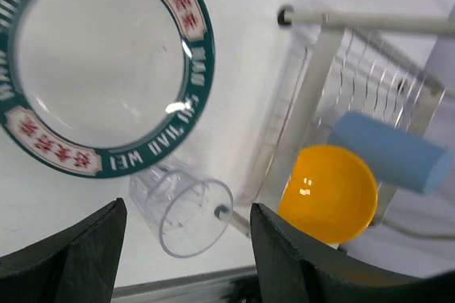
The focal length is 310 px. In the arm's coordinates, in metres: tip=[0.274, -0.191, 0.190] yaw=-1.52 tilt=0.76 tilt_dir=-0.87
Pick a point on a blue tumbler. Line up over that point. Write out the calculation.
Blue tumbler: at (401, 159)
Going straight down, the gripper lands at: (76, 120)
Offset right in the image: about 0.328 m
Offset up in the image: about -0.070 m
Image right, in the arm's axes = (cos(yaw), sin(yaw)) = (cos(-1.52), sin(-1.52)) = (0.051, -0.999)
Image up, in the arm's axes = (-sin(yaw), cos(yaw)) = (0.999, 0.051)
Move = offset right * image right + offset up * image up = 0.328 * (0.051, -0.999) + (-0.070) * (0.999, 0.051) = (-0.053, -0.331) m
New position = tip + move = (0.274, -0.191) + (-0.053, -0.331) = (0.221, -0.522) m
Distance to move = sqrt((-0.053)^2 + (-0.331)^2) = 0.335 m
Lined up before moving (within 0.02 m)? 0.335 >= 0.02, so no
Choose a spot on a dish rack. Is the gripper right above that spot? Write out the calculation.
Dish rack: at (342, 68)
Going straight down, the gripper lands at: (76, 120)
Offset right in the image: about 0.396 m
Offset up in the image: about 0.014 m
Image right, in the arm's axes = (cos(yaw), sin(yaw)) = (cos(-1.52), sin(-1.52)) = (0.051, -0.999)
Image up, in the arm's axes = (-sin(yaw), cos(yaw)) = (0.999, 0.051)
Move = offset right * image right + offset up * image up = 0.396 * (0.051, -0.999) + 0.014 * (0.999, 0.051) = (0.034, -0.395) m
New position = tip + move = (0.274, -0.191) + (0.034, -0.395) = (0.308, -0.586) m
Distance to move = sqrt(0.034^2 + (-0.395)^2) = 0.396 m
Lined up (within 0.02 m)? 0.396 >= 0.02, so no
